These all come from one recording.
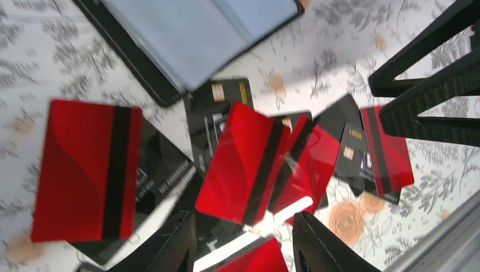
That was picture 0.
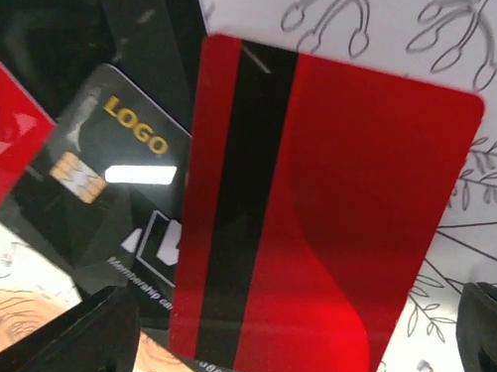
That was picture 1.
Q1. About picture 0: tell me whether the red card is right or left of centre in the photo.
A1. left

